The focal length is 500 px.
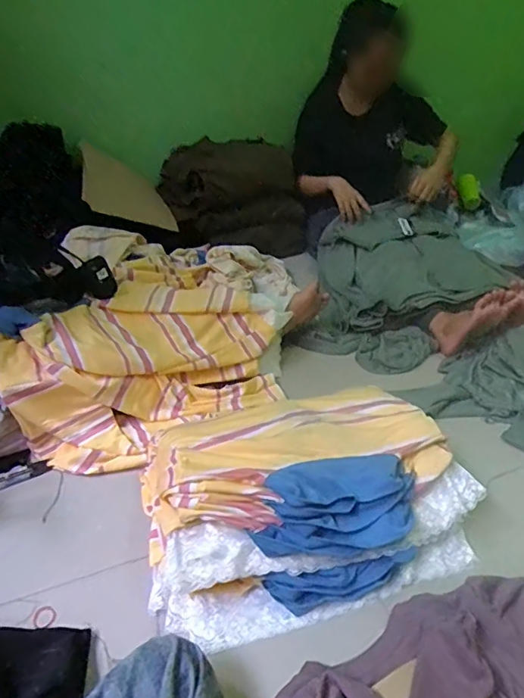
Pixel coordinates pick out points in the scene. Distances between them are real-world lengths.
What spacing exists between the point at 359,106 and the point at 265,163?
0.508m

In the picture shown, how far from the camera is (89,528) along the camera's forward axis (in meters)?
0.761

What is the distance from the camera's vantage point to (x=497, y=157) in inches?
85.72

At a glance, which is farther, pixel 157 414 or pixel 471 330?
pixel 471 330

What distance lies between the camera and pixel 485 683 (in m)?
0.547

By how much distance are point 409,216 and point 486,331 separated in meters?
0.601

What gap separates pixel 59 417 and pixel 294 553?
0.464 metres

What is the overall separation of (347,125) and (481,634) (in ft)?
5.496

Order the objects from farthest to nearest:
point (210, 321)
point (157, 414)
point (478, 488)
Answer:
point (210, 321) > point (157, 414) > point (478, 488)

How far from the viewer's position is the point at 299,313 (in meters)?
1.143

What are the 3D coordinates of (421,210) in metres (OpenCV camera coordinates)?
(0.506, -0.441, 1.597)

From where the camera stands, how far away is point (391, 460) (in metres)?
0.698

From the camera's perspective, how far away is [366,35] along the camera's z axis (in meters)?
1.522

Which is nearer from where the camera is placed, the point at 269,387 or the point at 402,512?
the point at 402,512

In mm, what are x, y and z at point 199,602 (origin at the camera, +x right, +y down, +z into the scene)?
(-81, 330, 654)

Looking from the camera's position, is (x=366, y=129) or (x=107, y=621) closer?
(x=107, y=621)

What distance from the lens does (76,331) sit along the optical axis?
0.914m

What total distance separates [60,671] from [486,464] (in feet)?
2.388

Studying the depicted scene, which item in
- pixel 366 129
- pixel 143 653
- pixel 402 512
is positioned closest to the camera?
pixel 143 653

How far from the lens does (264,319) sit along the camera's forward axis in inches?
43.36

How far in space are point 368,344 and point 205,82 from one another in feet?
2.706

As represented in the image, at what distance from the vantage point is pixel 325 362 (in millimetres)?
1177

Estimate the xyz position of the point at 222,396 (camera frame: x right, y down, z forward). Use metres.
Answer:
(-0.080, 0.095, 1.013)
